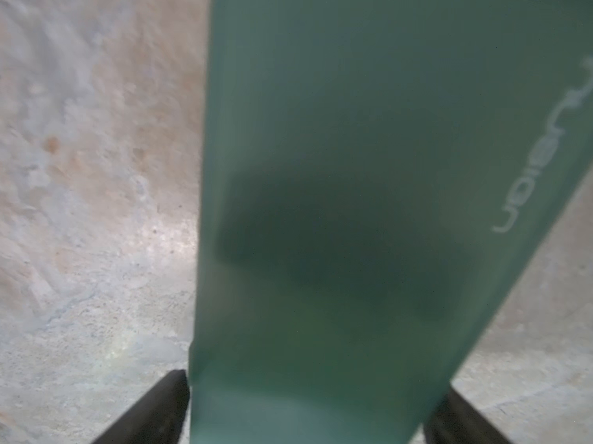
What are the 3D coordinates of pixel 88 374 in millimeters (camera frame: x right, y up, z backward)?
(-97, -67, -123)

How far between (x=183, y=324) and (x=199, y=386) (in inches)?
0.92

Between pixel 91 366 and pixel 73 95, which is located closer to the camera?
pixel 73 95

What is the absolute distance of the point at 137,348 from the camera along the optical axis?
0.114 meters

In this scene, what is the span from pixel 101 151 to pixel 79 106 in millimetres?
12

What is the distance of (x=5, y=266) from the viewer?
0.337 feet

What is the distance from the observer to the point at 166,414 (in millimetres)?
76

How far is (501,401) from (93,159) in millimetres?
181

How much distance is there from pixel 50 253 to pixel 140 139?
0.191 feet

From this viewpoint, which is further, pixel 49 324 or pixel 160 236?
pixel 49 324

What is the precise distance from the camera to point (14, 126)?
0.082 metres

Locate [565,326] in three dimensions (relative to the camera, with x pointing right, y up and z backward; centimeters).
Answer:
(10.0, -3.6, -9.5)

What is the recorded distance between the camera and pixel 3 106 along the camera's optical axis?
3.17 inches

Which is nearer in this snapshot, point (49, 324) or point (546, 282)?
point (546, 282)

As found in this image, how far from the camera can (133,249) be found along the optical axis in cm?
9.5

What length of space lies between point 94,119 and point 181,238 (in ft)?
0.133

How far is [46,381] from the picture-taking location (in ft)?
0.420

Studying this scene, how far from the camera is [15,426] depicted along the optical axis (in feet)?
0.475

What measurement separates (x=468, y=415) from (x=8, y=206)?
0.514 feet

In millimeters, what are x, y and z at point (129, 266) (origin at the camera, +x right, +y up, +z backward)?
(-61, -16, -98)

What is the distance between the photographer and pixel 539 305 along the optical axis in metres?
0.092
